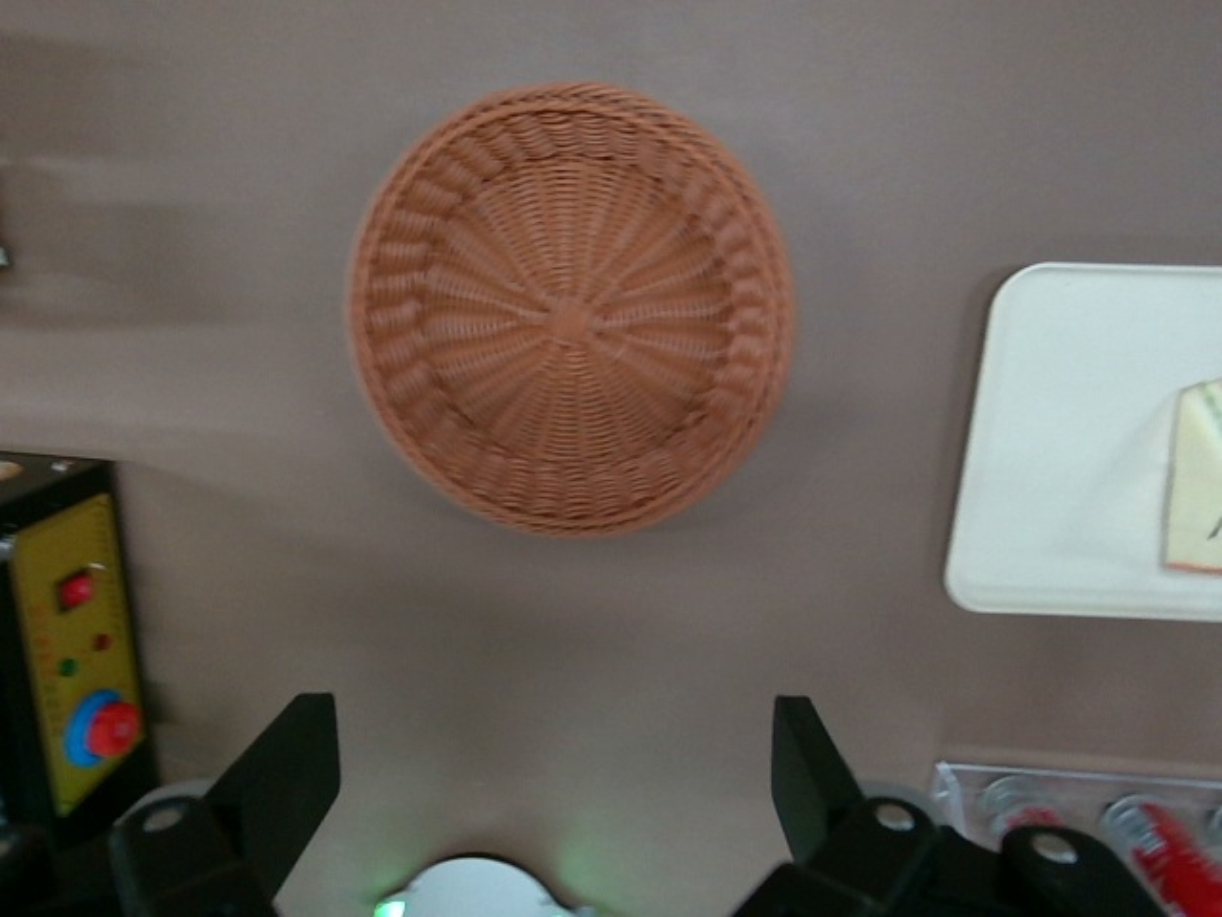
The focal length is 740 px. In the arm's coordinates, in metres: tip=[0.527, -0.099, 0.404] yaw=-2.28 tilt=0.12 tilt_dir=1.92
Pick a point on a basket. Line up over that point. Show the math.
Basket: at (569, 306)
Where the gripper would land: (627, 396)
Error right in the image ~ -0.040 m
Error up in the image ~ 0.065 m
Image right, in the arm's axes = (cos(yaw), sin(yaw)) = (cos(-2.28), sin(-2.28)) = (-0.651, -0.759)
Image up, in the arm's axes = (-sin(yaw), cos(yaw)) = (0.759, -0.651)
Move = error right * image right + error up * image up = -0.040 * (-0.651, -0.759) + 0.065 * (0.759, -0.651) = (0.075, -0.012) m
New position = tip + move = (0.527, -0.099) + (0.075, -0.012) = (0.602, -0.111) m
Length of the move = sqrt(0.075**2 + (-0.012)**2) = 0.076 m
Lined up already (within 0.02 m)? 0.076 >= 0.02, so no
